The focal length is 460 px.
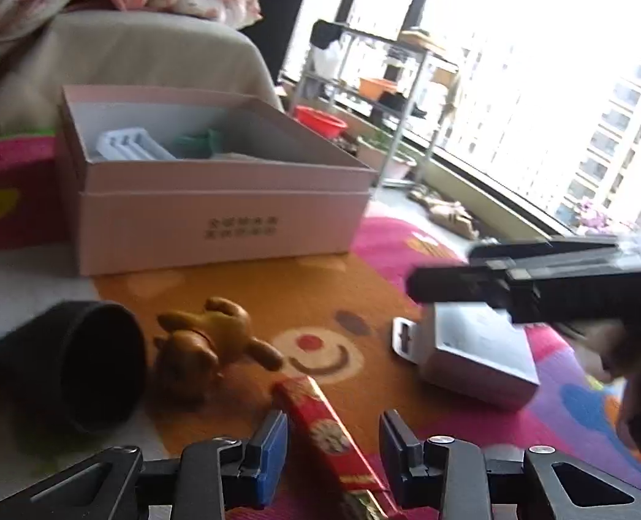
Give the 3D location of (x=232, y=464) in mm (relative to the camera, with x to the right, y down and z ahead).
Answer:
(-20, 45, 94)

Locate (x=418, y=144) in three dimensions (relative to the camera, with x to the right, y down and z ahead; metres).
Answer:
(0.534, -0.645, 2.452)

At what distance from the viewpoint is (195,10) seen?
1.681 ft

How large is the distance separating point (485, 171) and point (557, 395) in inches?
90.58

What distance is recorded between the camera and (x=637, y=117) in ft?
5.895

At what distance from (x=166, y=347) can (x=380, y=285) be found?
17.6 centimetres

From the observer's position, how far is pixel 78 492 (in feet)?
0.234

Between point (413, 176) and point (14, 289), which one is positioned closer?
point (14, 289)

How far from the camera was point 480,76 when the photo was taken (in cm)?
235.9

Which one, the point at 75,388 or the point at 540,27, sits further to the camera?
the point at 540,27

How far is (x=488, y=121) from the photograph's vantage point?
238.0cm

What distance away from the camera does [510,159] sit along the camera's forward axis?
2.338 meters

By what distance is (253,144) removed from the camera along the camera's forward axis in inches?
17.43

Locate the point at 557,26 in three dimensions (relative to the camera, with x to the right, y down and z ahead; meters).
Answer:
(1.234, -1.279, 1.973)

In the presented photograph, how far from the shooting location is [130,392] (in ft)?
0.548

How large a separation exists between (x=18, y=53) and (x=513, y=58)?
2.460 metres

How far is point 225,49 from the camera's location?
48.2cm

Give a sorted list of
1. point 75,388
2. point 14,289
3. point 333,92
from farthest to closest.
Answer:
1. point 333,92
2. point 14,289
3. point 75,388

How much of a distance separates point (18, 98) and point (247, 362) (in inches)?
14.47

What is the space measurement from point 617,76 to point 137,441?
250.4 cm

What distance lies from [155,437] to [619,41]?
2534mm

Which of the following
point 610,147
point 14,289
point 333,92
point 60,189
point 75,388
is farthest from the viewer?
point 333,92

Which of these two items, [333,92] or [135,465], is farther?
[333,92]
